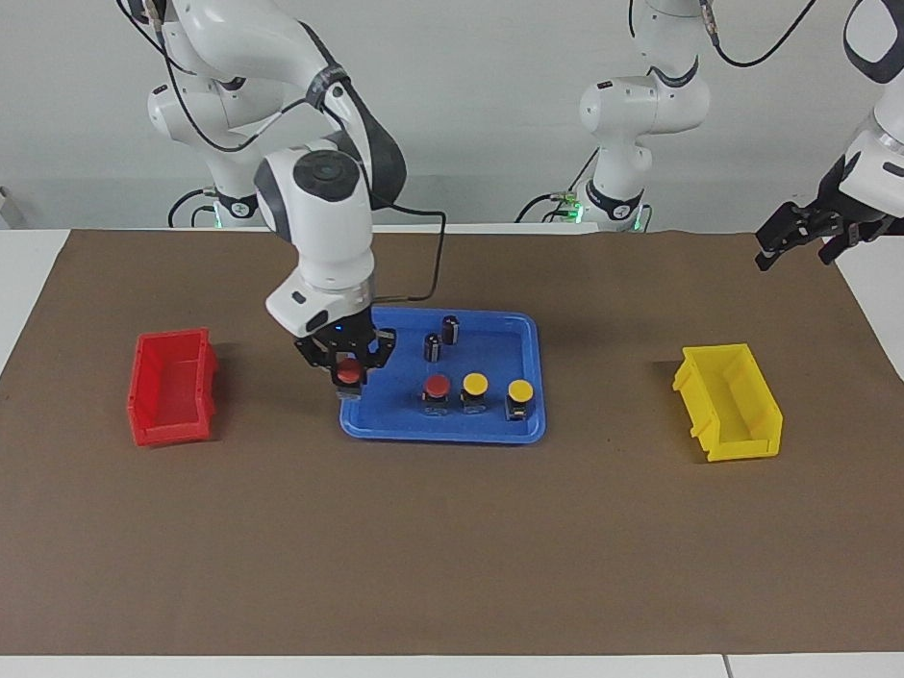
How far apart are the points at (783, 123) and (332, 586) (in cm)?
183.1
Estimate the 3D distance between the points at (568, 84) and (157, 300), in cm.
123.0
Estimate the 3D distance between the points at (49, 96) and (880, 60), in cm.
186.0
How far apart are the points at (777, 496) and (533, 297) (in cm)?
52.3
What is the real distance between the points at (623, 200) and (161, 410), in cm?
101.8
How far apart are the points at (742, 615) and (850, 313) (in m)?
0.669
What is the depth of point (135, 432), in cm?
92.9
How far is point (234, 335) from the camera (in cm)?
107.7
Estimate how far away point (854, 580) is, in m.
0.847
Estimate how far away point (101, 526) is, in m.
0.872
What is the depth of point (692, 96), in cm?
109.8
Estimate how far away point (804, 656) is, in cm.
78.8
